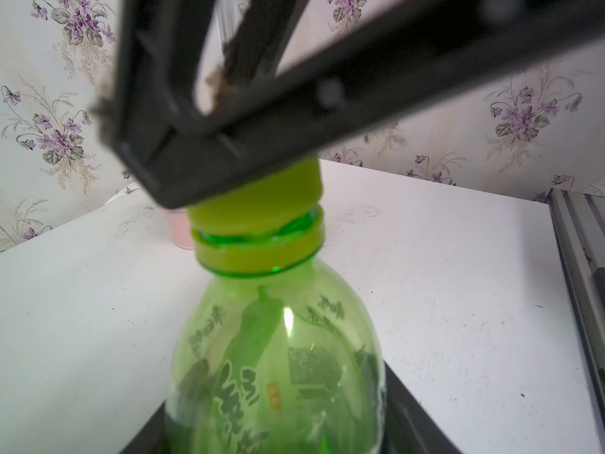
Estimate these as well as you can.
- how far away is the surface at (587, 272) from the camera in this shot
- 32.7cm
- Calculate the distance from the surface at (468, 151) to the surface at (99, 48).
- 73.7cm
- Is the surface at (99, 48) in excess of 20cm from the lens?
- yes
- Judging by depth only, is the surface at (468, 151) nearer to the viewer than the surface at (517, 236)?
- no
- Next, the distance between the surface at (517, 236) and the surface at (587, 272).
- 7.8cm
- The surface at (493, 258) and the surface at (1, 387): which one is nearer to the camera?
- the surface at (1, 387)
